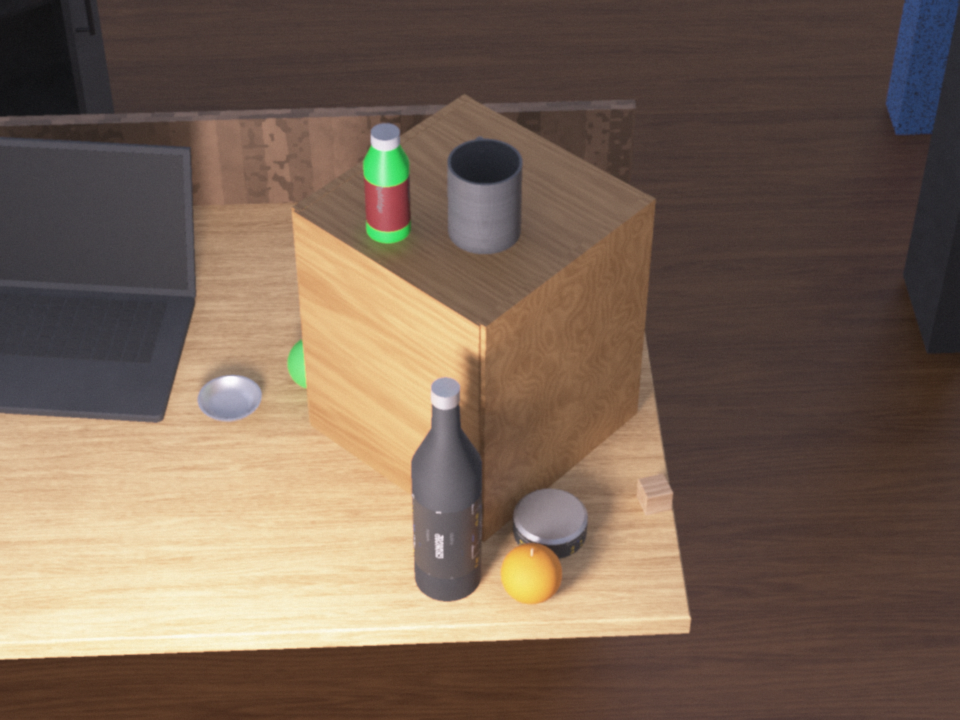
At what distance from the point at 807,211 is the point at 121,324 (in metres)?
1.878

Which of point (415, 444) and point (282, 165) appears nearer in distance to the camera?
point (415, 444)

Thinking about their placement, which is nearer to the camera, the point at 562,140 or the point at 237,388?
the point at 237,388

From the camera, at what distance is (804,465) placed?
3466 mm

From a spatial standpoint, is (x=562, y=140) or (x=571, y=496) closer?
(x=571, y=496)

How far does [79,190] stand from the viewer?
247.6cm

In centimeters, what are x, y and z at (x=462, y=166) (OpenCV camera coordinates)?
(-1.9, -20.8, 209.5)

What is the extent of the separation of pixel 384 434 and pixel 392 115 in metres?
0.523

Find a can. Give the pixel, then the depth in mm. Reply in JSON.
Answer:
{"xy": [551, 521], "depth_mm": 2223}

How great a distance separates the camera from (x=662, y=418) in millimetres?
3548

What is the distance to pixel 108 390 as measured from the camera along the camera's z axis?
2404 mm

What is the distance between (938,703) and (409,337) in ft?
4.565

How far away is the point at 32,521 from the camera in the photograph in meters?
2.267

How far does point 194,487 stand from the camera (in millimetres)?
2306

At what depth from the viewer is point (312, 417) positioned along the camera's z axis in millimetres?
2365

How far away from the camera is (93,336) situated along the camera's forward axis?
247.2 centimetres

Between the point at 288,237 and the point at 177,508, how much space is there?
49.6cm

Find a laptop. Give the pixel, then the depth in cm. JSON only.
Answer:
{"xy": [94, 277], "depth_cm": 252.6}

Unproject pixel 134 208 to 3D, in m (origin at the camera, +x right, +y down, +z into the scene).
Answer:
(-0.439, -0.193, 2.480)
